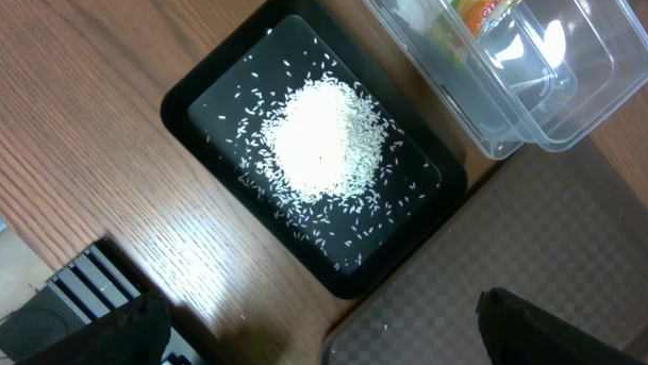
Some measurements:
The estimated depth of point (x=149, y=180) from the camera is 35.8 cm.
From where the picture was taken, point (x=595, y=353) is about 6.0 cm away.
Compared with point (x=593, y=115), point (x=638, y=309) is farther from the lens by 11.8 cm.
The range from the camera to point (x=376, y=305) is 38.6 cm.
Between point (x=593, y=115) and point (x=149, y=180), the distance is 42.7 cm.
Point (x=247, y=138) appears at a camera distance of 36.4 cm.
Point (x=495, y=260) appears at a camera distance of 40.0 cm.
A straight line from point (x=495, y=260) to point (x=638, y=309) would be 20.2 cm long.
